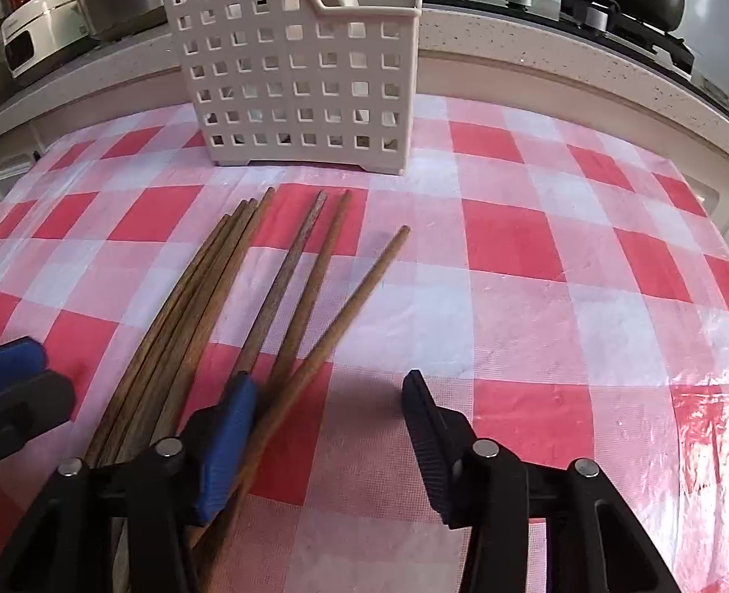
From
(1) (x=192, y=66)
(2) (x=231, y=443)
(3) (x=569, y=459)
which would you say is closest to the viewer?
(2) (x=231, y=443)

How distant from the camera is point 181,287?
15.8 cm

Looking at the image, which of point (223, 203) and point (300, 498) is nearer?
point (300, 498)

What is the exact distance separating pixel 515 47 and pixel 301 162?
218 millimetres

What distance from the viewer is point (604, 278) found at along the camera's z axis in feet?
0.55

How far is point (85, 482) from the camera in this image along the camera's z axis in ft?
0.17

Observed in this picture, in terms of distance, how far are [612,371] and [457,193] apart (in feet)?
0.45

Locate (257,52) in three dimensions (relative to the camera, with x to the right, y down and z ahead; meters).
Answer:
(-0.057, -0.138, 0.157)

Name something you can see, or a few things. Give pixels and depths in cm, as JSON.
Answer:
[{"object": "holder", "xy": [302, 67], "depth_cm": 16.4}]

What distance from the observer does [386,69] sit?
0.522 ft

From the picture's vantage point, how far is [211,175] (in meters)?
0.23

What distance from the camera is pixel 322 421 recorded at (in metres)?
0.12

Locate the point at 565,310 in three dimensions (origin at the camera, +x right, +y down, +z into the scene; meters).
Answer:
(0.100, 0.007, 0.154)

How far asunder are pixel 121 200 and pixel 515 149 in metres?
0.31

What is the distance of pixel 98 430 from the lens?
11.0cm

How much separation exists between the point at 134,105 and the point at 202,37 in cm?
27.4

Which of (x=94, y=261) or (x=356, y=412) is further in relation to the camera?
(x=94, y=261)

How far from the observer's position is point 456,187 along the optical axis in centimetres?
21.1
